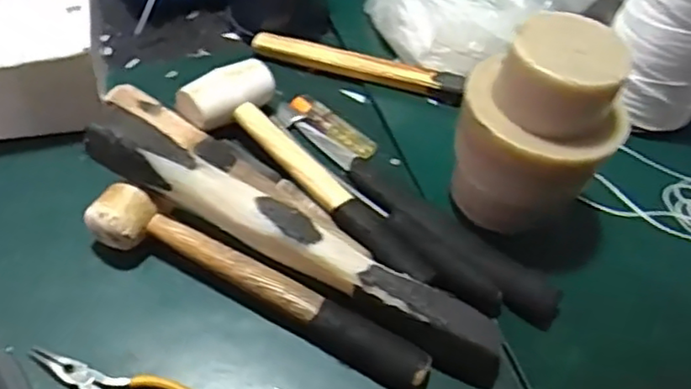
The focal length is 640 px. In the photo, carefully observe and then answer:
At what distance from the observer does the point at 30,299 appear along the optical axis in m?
0.446

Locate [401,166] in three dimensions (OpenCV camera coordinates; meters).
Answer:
(0.048, -0.024, 0.563)

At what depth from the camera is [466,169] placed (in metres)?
0.492

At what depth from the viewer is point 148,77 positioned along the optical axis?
23.90 inches

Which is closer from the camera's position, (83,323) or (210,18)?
(83,323)

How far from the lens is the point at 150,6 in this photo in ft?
2.023

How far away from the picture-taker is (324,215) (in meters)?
0.505

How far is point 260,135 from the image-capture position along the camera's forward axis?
53.6cm

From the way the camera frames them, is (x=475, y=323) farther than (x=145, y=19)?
No

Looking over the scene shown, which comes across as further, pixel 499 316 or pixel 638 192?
pixel 638 192

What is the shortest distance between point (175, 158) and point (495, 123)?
8.86 inches

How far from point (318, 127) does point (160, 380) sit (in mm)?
266

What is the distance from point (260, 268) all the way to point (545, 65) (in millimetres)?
238

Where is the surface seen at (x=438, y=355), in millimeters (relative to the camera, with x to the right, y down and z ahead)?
(61, 107, 423)

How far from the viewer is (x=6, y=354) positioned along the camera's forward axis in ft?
1.332

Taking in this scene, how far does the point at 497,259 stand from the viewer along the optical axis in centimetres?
48.4

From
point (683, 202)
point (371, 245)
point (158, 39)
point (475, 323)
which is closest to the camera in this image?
point (475, 323)

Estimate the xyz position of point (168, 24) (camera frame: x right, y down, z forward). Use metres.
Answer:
(-0.187, -0.178, 0.671)

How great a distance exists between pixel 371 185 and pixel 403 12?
19.1cm

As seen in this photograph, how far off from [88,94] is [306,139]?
186 mm

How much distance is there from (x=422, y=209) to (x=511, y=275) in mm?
90

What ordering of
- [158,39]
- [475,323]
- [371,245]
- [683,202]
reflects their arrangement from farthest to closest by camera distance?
[158,39]
[683,202]
[371,245]
[475,323]

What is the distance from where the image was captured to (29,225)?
0.490 metres
